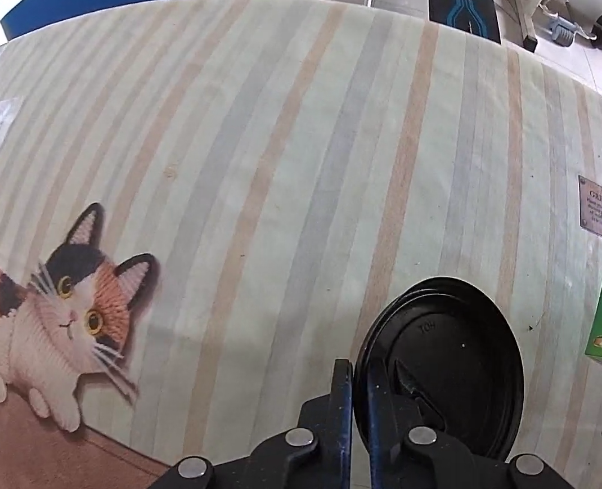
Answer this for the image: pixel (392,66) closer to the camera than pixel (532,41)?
yes
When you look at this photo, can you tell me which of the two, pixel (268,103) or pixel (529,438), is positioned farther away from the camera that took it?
pixel (268,103)
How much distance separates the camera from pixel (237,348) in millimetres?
212 mm
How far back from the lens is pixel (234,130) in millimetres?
254 mm
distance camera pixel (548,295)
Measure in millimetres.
206 mm
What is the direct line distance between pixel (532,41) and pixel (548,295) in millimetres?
1614 mm
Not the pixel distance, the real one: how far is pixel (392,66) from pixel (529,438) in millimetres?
321 mm
